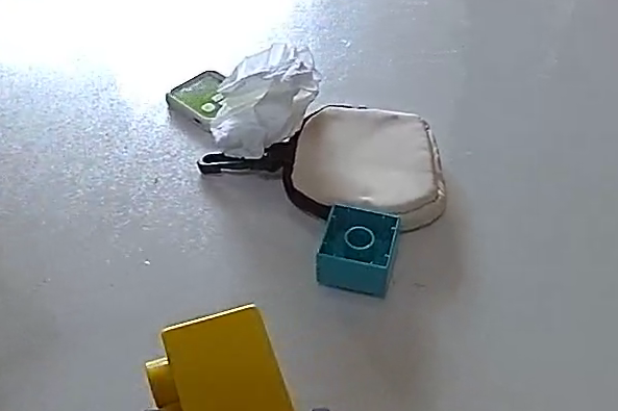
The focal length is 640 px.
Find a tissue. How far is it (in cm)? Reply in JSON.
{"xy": [269, 90], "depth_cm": 30.1}
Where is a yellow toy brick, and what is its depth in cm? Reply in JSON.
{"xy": [217, 381], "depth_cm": 11.4}
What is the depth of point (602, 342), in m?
0.251
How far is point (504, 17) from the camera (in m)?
0.416
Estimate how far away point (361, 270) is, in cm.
26.6
